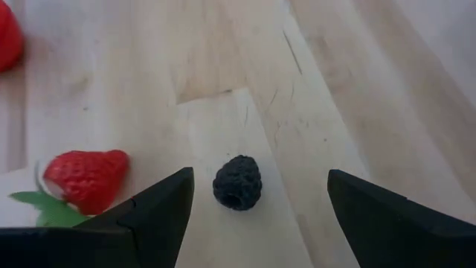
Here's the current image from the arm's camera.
Q1. If someone at the camera is told to take the leftmost of the two, which do they pick, the strawberry @ (86, 173) or the dark bumpy berry? Answer in JSON.
A1. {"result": "the strawberry"}

Q2. If you trim the photo inward from its right edge, which gets cut off first, the dark bumpy berry or the strawberry @ (86, 173)? Answer in JSON.
A2. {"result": "the dark bumpy berry"}

